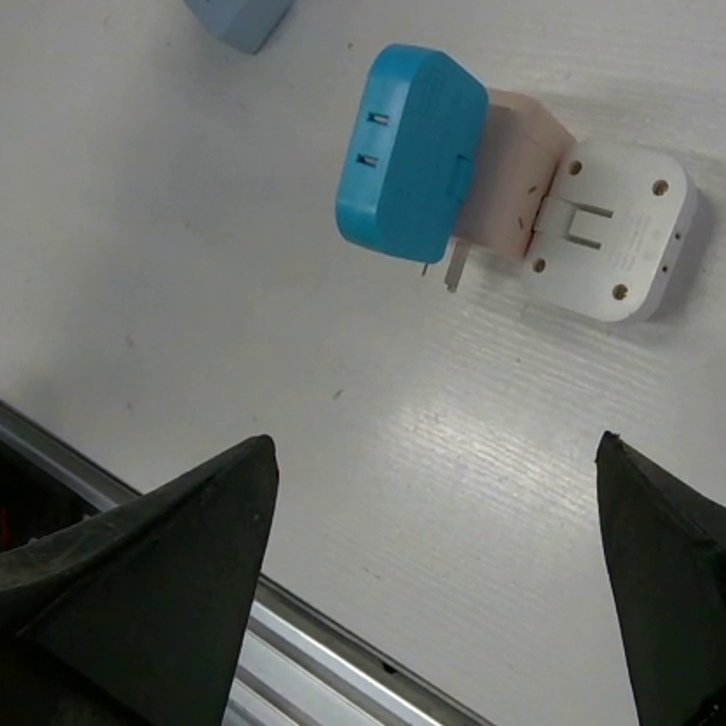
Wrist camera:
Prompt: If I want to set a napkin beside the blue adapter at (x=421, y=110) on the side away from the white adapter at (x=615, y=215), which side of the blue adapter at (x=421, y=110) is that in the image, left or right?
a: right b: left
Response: b

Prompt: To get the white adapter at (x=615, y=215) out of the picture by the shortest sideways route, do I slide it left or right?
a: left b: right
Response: b

